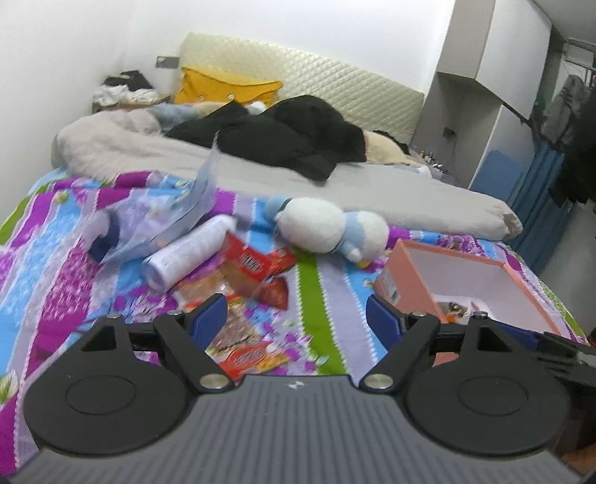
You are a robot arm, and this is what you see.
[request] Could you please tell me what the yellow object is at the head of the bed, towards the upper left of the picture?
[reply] It is a yellow pillow.
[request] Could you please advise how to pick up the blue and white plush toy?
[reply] Grip its soft middle gently.
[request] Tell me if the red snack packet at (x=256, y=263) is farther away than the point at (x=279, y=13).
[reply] No
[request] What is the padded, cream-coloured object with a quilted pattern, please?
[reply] The bed's headboard.
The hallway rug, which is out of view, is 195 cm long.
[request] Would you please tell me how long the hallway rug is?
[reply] The hallway rug is 195 cm long.
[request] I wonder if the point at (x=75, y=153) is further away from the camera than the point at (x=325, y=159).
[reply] No
